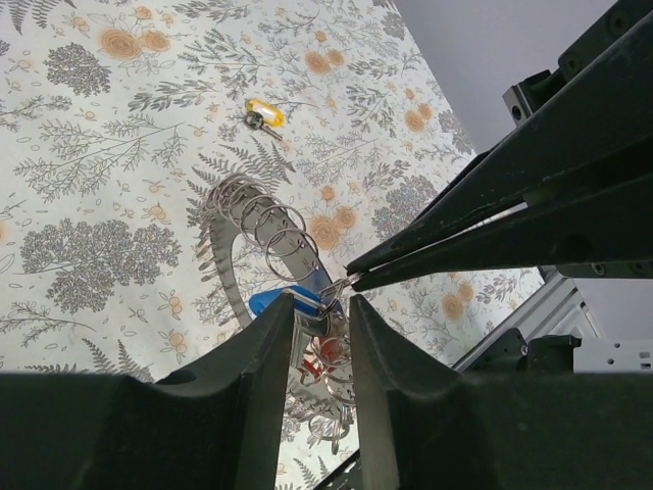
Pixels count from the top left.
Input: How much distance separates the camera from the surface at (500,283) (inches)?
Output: The surface at (500,283) sits about 25.1 inches away.
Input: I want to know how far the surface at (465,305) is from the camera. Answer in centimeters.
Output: The camera is 58.2 centimeters from the surface at (465,305).
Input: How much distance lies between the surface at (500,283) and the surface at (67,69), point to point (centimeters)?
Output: About 63.8 centimeters apart.
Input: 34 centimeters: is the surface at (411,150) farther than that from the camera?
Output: yes
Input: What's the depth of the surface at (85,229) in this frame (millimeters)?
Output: 368 millimeters or so.
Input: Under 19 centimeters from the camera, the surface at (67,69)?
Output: no
